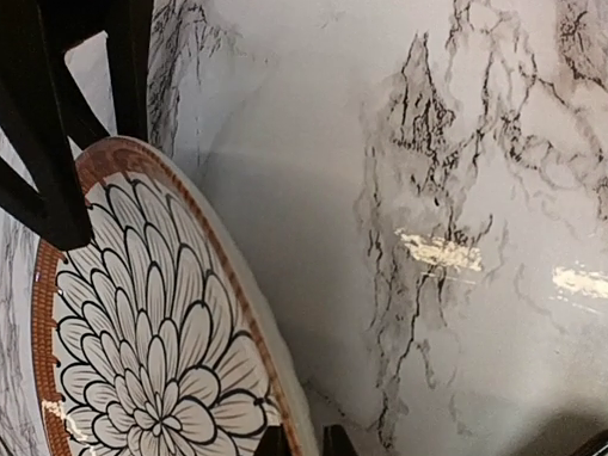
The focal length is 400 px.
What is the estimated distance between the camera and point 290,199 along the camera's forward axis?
0.139 m

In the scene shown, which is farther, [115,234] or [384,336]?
[115,234]

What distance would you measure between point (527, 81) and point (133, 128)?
132 millimetres

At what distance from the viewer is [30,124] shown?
3.01 inches

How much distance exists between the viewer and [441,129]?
0.115m

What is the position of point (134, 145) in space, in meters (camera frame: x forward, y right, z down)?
(0.123, -0.056, -0.027)

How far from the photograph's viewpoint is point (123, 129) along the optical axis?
0.135m

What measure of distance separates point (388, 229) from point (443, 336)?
0.036 meters

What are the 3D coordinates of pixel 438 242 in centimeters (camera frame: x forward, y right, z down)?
(11.4, 4.0, 0.4)

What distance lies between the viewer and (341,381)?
5.03 inches

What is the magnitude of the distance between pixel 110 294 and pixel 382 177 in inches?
5.18

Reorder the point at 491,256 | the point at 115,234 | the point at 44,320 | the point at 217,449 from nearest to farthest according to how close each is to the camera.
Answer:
the point at 491,256 < the point at 217,449 < the point at 115,234 < the point at 44,320

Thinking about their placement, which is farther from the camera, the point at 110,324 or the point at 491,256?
the point at 110,324

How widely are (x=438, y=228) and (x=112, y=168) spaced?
117mm

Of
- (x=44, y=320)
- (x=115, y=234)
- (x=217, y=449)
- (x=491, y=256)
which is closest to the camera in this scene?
(x=491, y=256)

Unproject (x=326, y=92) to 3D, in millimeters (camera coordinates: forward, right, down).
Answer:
(134, 8, -47)

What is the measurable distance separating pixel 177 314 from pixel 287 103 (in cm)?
8.8

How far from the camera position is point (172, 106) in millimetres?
170

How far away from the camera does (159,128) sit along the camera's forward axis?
174 mm

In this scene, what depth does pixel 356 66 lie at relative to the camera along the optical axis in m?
0.128

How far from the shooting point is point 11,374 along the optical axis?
0.886 feet

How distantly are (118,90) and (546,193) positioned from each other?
0.142m

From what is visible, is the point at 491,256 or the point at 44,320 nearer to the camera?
the point at 491,256
